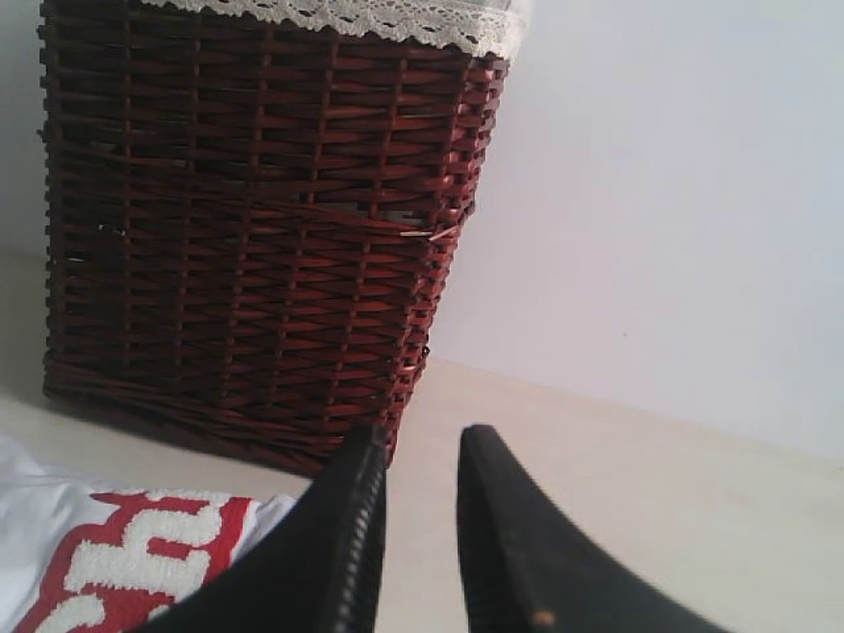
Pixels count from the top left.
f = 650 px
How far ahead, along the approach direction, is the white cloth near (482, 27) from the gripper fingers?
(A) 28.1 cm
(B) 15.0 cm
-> A
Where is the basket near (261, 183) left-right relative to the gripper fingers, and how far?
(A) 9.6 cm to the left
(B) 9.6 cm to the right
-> A
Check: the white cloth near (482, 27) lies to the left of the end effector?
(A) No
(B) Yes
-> A
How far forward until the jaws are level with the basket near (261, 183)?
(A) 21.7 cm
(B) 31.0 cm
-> B
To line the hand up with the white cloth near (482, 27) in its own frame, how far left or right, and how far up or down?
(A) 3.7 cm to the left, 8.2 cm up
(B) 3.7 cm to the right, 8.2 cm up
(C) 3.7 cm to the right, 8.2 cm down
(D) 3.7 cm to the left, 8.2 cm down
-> B
